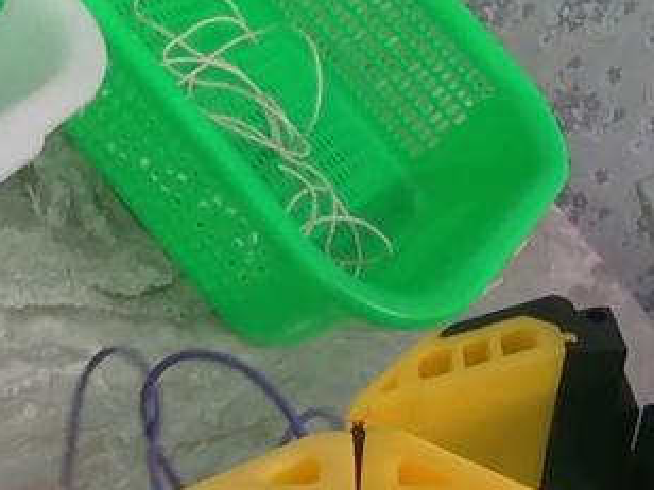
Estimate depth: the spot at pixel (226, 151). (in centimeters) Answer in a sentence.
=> In camera coordinates, the spot at pixel (226, 151) has a depth of 31.2 centimeters.
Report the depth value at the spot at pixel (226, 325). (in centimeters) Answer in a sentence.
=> From where the picture was taken, the spot at pixel (226, 325) is about 39.9 centimeters away.
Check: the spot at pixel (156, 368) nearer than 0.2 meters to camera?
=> no
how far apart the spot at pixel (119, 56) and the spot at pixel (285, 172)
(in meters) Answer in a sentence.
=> The actual distance between the spot at pixel (119, 56) and the spot at pixel (285, 172) is close to 0.169 meters.
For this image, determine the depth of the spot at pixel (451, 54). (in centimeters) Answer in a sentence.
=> The estimated depth of the spot at pixel (451, 54) from the camera is 50.9 centimeters.
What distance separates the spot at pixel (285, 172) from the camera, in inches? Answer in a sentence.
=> The spot at pixel (285, 172) appears at a camera distance of 18.5 inches.
